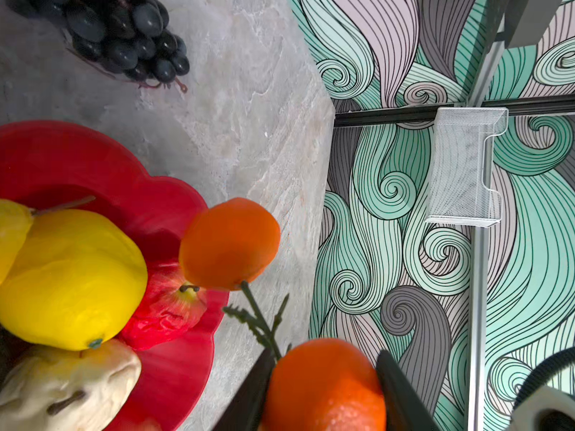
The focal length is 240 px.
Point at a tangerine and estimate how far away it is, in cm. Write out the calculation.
Position in the image: (323, 388)
Opposite edges: (268, 384), (379, 384)
Size in pixels = 379 - 268 = 111 px
Actual size ≈ 3.5 cm
Depth = focal length × actual size / size in pixels = 240 × 3.5 / 111 = 7.6 cm
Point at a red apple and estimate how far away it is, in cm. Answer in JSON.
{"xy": [170, 310], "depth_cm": 18.5}
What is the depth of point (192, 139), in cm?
27.7
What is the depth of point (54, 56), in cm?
16.9
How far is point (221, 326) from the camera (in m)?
0.338
